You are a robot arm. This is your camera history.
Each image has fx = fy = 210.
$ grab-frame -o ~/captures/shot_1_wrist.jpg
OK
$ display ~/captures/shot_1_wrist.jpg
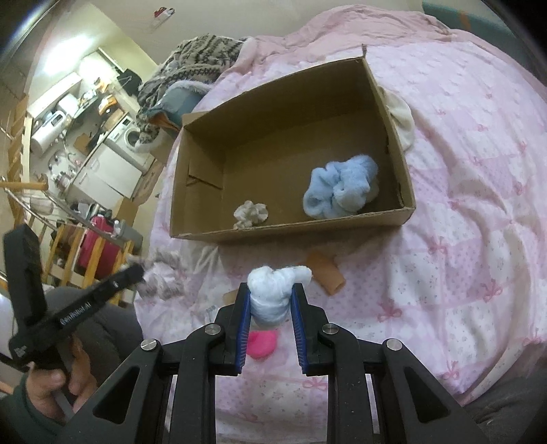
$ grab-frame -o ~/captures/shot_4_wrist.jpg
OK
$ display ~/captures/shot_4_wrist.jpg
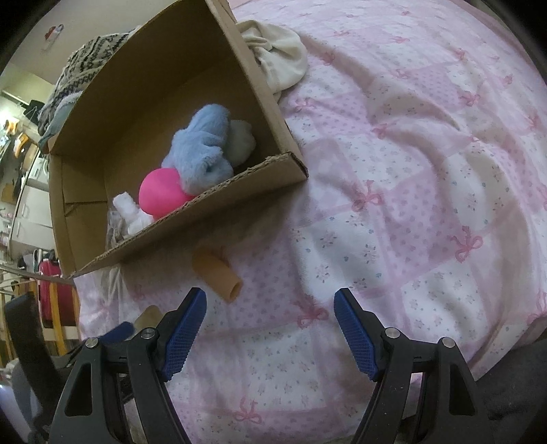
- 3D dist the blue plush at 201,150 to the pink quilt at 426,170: 15.5 cm
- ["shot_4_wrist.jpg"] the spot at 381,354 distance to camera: 6.3 cm
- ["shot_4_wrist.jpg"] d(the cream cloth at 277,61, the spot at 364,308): 25.9 cm
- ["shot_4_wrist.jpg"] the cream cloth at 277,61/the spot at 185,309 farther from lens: The cream cloth at 277,61
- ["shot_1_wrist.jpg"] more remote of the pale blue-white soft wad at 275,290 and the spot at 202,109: The spot at 202,109
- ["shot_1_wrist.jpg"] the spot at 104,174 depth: 188.2 cm
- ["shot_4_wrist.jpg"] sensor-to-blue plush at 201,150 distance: 10.9 cm
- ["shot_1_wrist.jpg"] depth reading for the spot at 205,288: 29.6 cm
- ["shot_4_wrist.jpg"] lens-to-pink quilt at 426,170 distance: 11.8 cm
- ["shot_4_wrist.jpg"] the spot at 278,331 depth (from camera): 13.7 cm
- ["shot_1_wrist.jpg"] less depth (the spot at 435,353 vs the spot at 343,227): The spot at 435,353
